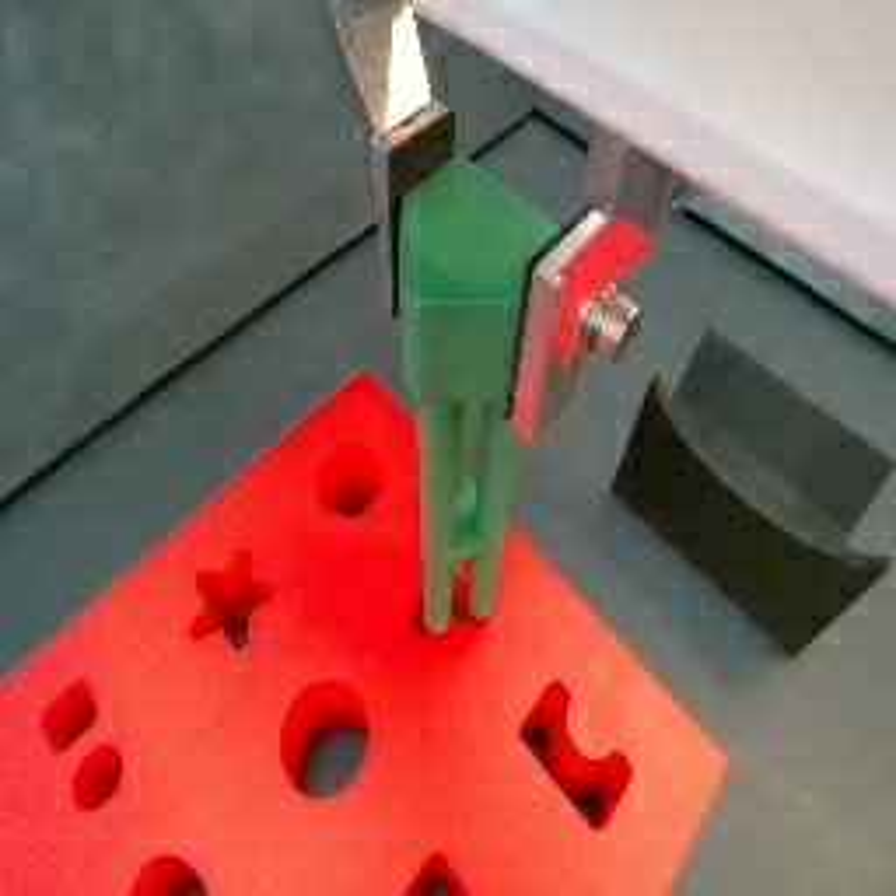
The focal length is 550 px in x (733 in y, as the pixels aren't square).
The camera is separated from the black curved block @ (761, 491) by 0.335 m.
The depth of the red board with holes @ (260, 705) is 0.225 m.
